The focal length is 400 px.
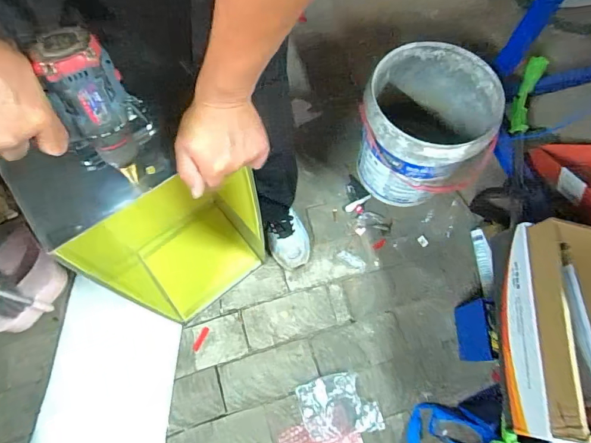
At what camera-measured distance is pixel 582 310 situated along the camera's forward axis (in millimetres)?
875

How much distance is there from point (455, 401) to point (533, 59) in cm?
97.8

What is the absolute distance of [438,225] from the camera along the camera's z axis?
3.759ft

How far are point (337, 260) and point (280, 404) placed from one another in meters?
0.387

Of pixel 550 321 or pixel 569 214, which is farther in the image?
pixel 569 214

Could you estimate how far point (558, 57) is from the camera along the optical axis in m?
1.780

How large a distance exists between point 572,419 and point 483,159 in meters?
0.595

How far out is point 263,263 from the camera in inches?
44.32

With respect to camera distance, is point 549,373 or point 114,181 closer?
point 114,181

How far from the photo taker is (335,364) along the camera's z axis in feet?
3.424

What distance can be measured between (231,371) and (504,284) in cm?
67.3

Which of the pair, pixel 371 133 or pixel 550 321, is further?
pixel 371 133

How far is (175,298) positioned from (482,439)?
81.4 centimetres

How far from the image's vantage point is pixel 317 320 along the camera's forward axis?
3.565 feet

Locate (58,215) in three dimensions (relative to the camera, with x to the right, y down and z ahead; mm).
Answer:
(-265, -7, 451)

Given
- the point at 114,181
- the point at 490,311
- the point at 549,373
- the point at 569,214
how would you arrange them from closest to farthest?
the point at 114,181 < the point at 549,373 < the point at 490,311 < the point at 569,214

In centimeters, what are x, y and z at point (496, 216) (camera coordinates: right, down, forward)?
(54.2, -1.5, 109.9)

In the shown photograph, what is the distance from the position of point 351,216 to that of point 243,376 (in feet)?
1.714

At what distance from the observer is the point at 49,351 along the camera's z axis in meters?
1.040

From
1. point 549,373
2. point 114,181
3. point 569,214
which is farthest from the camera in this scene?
point 569,214

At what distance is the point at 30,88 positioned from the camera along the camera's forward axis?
1.021 ft

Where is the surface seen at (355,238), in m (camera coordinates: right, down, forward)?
(0.171, 0.047, 1.165)

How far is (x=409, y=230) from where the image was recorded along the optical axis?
3.853 ft
